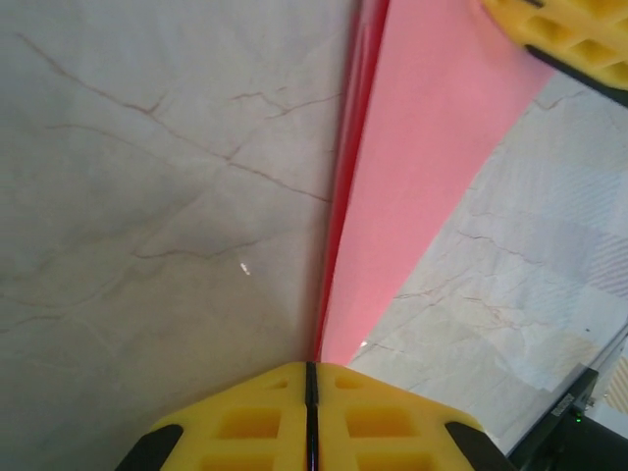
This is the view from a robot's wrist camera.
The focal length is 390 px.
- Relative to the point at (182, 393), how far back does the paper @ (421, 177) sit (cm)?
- approx. 2.9 cm
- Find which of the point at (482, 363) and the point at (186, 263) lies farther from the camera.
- the point at (482, 363)
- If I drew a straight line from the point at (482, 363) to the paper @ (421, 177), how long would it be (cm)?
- approx. 12.2 cm
